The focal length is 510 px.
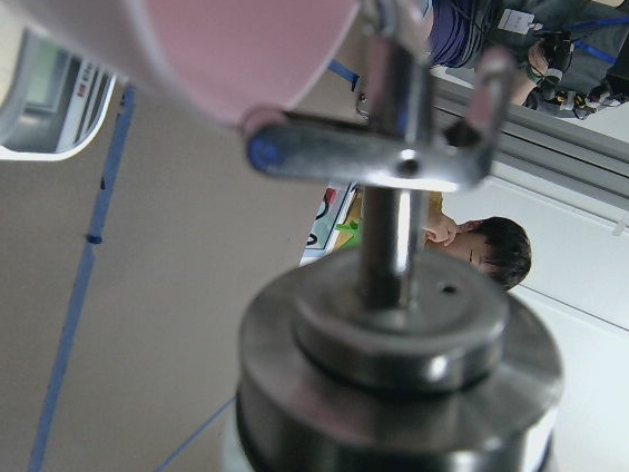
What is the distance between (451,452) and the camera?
0.104 metres

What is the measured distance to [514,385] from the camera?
12.0cm

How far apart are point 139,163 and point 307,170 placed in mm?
188

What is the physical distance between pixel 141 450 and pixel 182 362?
0.257 feet

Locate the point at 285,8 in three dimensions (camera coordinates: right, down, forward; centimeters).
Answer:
(-0.5, -4.1, 9.3)

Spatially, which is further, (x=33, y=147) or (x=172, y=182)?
(x=172, y=182)

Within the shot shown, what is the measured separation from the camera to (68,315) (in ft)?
0.852

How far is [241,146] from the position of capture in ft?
1.182

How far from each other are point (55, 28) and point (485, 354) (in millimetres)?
108

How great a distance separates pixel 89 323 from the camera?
0.916 ft

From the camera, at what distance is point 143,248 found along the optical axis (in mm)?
298

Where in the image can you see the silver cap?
(403,371)

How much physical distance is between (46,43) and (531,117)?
18.73 inches

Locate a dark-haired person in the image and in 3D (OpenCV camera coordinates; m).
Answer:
(493, 251), at (0.485, 0.041, 1.393)

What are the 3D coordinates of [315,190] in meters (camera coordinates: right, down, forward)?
(0.001, -0.052, 0.587)

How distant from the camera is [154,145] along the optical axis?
267 millimetres

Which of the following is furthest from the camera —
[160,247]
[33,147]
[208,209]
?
[208,209]

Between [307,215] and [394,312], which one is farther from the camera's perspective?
[307,215]

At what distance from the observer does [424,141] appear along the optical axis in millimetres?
115
